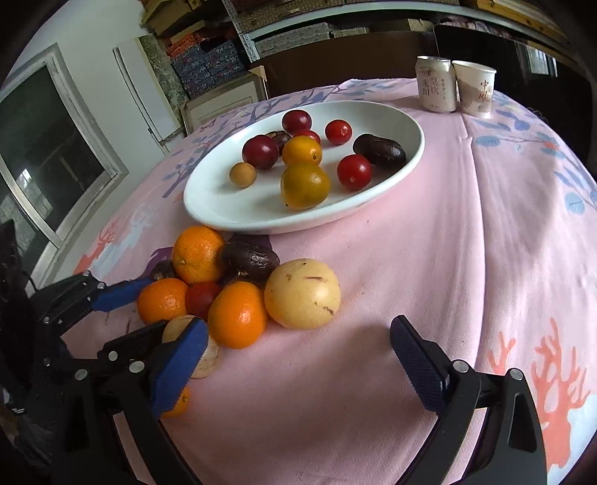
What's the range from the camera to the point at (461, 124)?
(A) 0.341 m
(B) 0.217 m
(B)
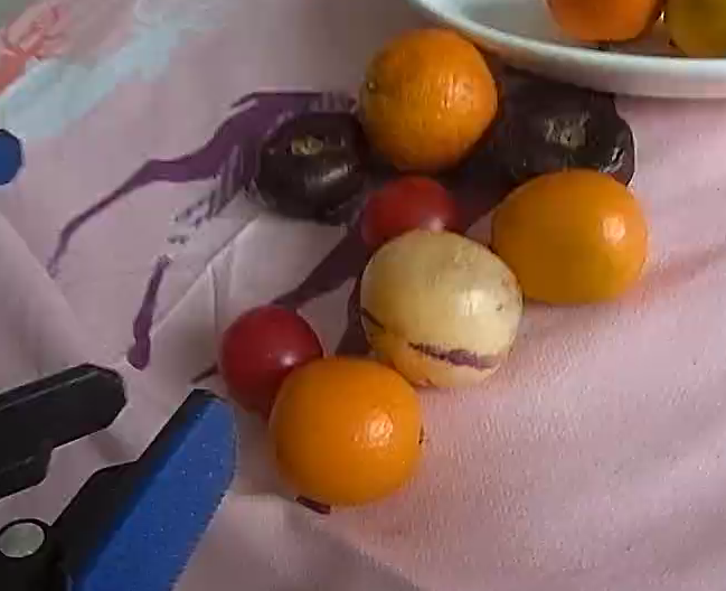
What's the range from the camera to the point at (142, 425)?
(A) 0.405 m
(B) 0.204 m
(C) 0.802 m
(B)
